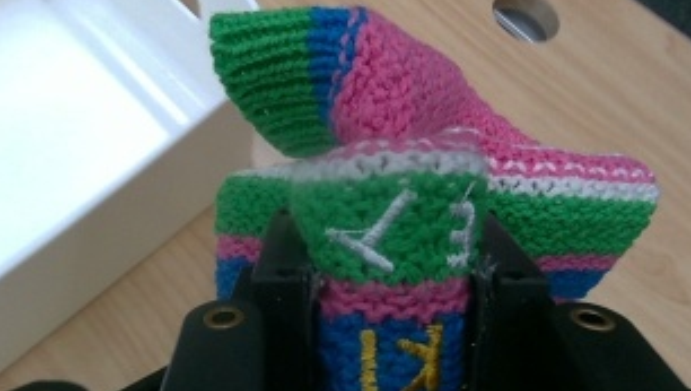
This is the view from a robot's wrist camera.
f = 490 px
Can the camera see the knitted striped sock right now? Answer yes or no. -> Yes
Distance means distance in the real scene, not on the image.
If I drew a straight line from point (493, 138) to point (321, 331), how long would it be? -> I'd say 55 mm.
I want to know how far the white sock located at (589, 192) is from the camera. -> The camera can't see the white sock from here.
